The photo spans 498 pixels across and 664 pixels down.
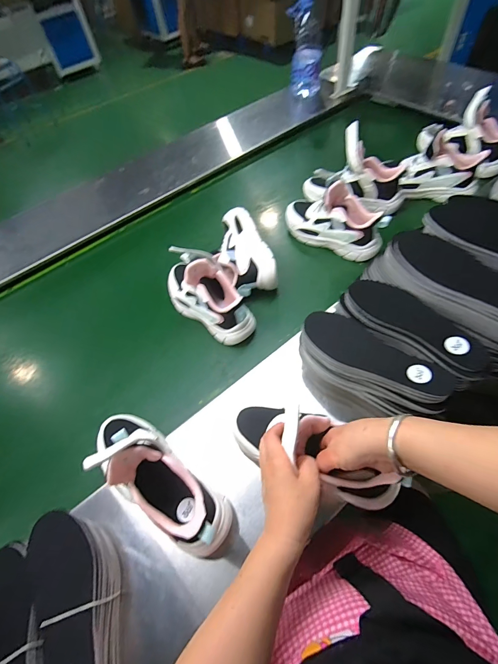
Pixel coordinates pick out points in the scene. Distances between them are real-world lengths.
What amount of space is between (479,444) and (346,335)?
0.777 ft

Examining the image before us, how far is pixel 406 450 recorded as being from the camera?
11.05 inches

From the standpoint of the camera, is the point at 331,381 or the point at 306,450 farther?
the point at 331,381

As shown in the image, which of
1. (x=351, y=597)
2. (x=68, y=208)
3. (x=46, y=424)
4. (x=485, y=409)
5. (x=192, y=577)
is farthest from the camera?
(x=485, y=409)

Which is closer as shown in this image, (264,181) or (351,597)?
(351,597)

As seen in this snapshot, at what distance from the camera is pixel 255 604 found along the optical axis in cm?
27.9

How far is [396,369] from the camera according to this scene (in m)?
0.435

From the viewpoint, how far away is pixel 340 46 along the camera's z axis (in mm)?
1009

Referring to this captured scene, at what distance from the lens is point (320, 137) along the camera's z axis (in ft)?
3.408

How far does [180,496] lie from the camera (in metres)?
0.423

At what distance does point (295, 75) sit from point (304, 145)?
271mm

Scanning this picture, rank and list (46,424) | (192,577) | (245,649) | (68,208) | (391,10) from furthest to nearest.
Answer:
(391,10) → (68,208) → (46,424) → (192,577) → (245,649)

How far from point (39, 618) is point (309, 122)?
127.8cm

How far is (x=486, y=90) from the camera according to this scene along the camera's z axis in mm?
770

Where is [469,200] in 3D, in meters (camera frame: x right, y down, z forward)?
(0.440, -0.263, 0.642)

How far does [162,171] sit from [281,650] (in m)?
1.016

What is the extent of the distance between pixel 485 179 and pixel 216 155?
72.7cm

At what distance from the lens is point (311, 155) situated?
101.6 cm

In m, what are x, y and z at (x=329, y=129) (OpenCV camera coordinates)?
(0.263, -0.662, 1.053)

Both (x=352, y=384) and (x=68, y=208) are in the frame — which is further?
(x=68, y=208)

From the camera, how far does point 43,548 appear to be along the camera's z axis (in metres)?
0.389

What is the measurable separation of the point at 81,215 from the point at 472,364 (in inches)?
37.51

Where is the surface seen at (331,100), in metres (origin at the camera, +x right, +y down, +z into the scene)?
(0.287, -0.801, 1.114)
